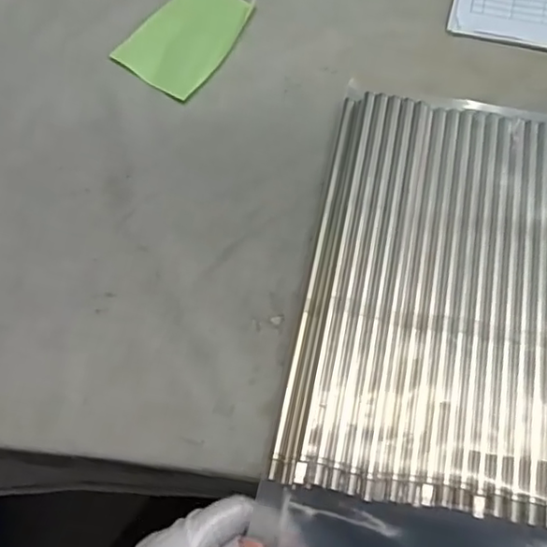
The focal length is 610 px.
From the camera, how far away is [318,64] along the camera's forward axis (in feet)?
1.308

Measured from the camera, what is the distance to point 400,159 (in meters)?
0.346

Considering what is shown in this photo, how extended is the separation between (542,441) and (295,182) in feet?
0.646

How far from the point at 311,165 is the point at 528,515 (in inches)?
8.78

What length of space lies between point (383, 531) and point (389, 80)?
0.879 feet

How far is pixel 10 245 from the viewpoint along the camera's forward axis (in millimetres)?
367

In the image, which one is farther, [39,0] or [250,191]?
[39,0]

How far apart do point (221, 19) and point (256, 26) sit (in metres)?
0.026

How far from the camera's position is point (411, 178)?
341mm

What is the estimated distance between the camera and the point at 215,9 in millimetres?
426

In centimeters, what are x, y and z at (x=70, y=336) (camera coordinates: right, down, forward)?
(-10.9, 3.4, 34.0)

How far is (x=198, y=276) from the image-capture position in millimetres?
348

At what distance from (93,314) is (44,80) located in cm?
17.4

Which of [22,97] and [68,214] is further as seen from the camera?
[22,97]

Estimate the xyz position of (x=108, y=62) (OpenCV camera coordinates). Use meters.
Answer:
(-0.109, -0.142, 0.416)

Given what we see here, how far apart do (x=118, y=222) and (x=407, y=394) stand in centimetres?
19.4

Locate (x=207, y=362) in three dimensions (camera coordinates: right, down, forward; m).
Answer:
(-0.034, 0.047, 0.326)

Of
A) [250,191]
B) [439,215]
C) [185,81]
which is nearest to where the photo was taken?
[439,215]

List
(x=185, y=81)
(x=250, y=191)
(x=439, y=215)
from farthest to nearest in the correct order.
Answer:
(x=185, y=81)
(x=250, y=191)
(x=439, y=215)

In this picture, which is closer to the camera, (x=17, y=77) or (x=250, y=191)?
(x=250, y=191)

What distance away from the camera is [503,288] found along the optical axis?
0.313 m

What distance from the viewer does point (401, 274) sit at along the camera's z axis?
31.6 centimetres

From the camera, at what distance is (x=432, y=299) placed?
31.3cm
